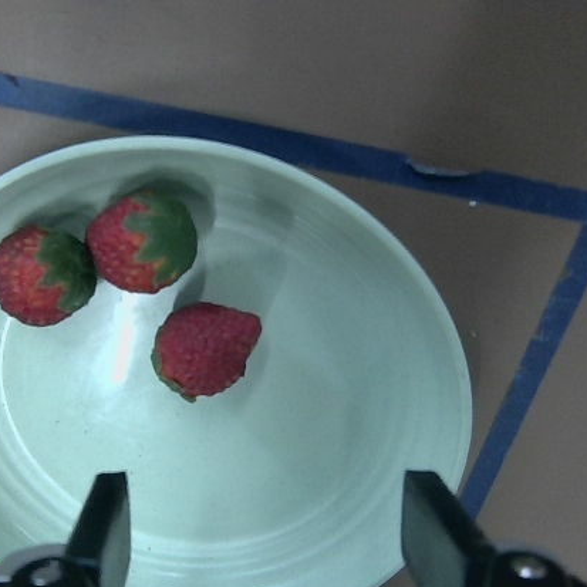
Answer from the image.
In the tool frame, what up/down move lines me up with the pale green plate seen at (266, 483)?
Down by 3.6 cm.
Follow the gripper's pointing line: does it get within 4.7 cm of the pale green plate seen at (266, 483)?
yes
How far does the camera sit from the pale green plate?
Around 25.3 cm.
